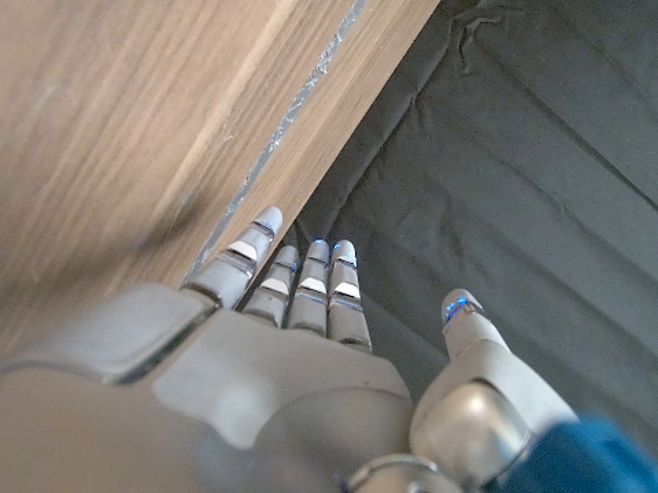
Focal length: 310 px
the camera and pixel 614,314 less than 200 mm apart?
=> nope
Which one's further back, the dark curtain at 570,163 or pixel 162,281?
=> the dark curtain at 570,163
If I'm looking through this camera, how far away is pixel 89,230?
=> 14.2 cm
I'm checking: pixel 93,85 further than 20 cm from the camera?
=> nope
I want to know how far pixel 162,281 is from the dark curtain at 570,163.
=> 56.2 cm
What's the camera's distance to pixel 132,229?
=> 16.6 cm
